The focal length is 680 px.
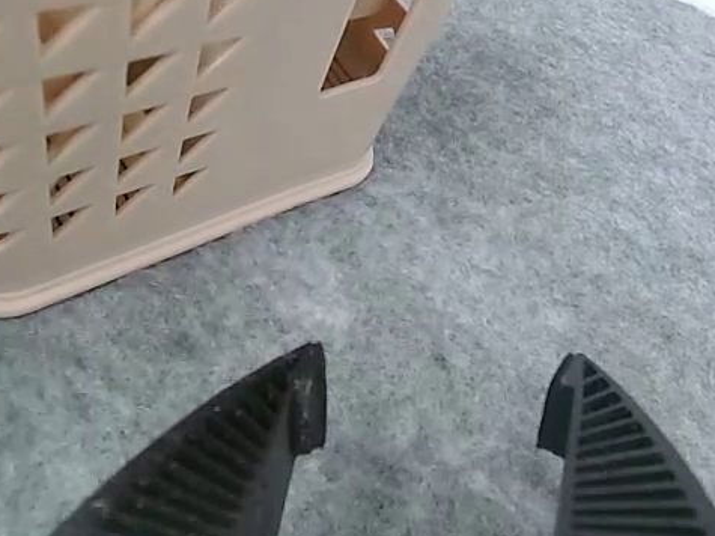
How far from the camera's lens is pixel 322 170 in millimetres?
222

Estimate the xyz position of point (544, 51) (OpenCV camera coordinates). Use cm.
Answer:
(8.0, -9.3, 29.0)

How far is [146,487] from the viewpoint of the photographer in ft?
0.30

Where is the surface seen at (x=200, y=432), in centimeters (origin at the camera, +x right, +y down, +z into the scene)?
(-2.3, 2.4, 10.2)

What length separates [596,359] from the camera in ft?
0.74

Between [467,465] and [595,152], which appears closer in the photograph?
[467,465]

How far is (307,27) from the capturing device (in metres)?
0.16

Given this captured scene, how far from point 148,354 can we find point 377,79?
0.10 meters

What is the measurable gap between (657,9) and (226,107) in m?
0.26

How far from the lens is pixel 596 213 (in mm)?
254

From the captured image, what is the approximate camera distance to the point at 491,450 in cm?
20.3

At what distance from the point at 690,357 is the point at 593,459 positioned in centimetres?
14.9

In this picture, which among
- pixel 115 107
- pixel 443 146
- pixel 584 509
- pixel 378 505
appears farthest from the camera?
pixel 443 146

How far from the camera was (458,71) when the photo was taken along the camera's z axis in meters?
0.27

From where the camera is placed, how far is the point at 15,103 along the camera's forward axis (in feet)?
0.41

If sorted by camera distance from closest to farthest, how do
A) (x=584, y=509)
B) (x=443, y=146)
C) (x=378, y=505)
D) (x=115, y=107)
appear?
(x=584, y=509) → (x=115, y=107) → (x=378, y=505) → (x=443, y=146)

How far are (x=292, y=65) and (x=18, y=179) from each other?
6.7 centimetres

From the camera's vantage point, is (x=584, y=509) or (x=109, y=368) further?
(x=109, y=368)

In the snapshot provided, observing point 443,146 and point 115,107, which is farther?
point 443,146

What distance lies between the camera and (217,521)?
8.9cm

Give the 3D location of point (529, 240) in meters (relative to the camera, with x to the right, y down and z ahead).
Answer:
(0.060, -0.010, 0.240)

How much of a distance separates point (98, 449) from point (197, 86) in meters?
0.10
